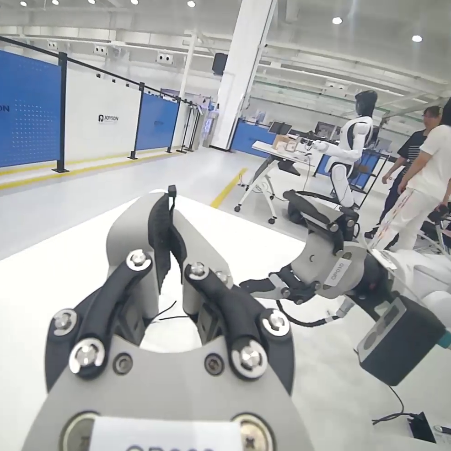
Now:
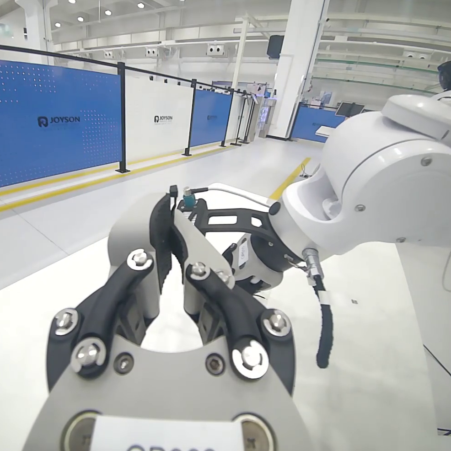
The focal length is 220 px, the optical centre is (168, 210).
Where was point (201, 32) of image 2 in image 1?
[151, 38]
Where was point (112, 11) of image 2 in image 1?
[59, 1]
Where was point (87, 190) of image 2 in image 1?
[18, 191]
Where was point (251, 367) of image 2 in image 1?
on the gripper
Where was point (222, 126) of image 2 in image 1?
[168, 132]
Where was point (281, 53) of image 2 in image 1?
[224, 70]
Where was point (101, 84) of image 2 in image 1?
[39, 73]
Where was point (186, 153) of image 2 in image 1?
[132, 157]
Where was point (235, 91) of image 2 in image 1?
[182, 100]
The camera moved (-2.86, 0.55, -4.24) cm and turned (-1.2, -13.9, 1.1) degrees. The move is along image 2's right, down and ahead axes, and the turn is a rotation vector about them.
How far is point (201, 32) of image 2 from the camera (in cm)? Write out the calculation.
Match in image 1: (151, 38)
Lens distortion: too large to triangulate
Depth: about 502.9 cm
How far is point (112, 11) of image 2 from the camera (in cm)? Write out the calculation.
Match in image 1: (59, 1)
Lens distortion: too large to triangulate
Depth: about 507.9 cm
